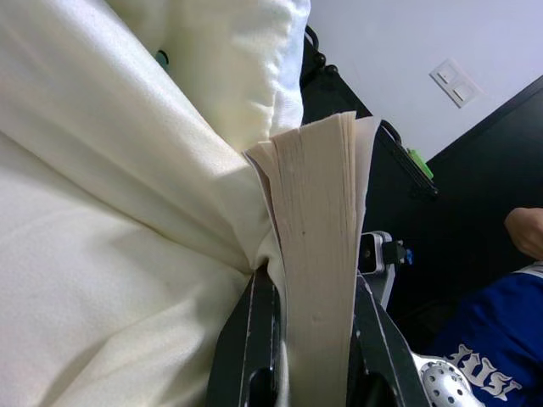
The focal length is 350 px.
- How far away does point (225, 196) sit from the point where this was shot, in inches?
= 3.8
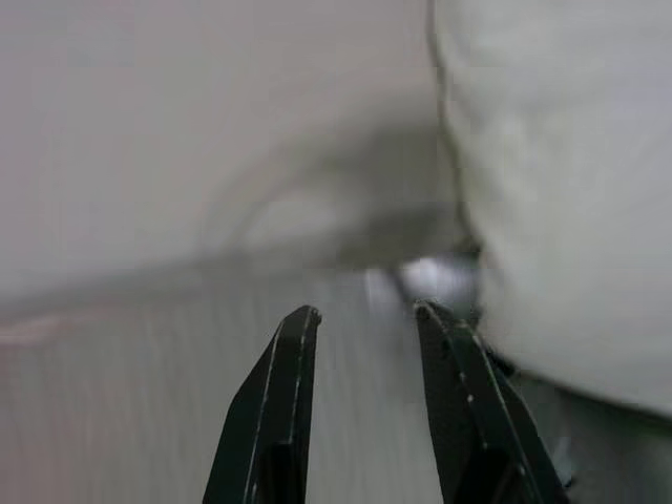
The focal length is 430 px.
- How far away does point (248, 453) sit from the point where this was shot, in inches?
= 2.5
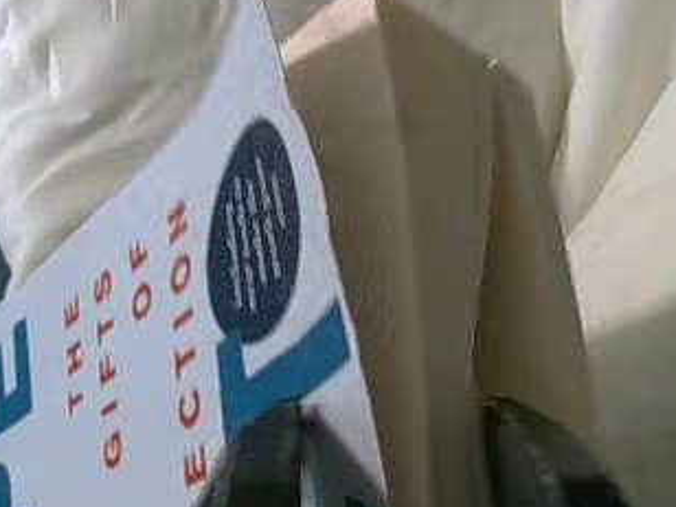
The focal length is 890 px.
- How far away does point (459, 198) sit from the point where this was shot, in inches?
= 4.7
